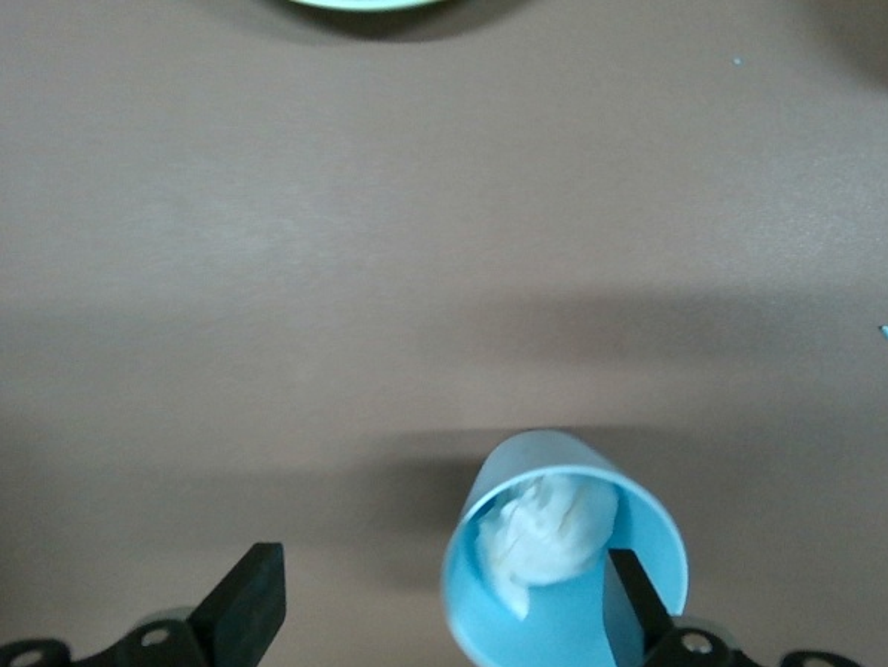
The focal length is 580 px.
gripper advance to level with the sky blue cup near (554, 654): 3.8 cm
lateral move to align with the sky blue cup near (554, 654): 3.7 cm right
hand-cam up/down offset from the gripper axis to the sky blue cup near (554, 654): 4.6 cm down
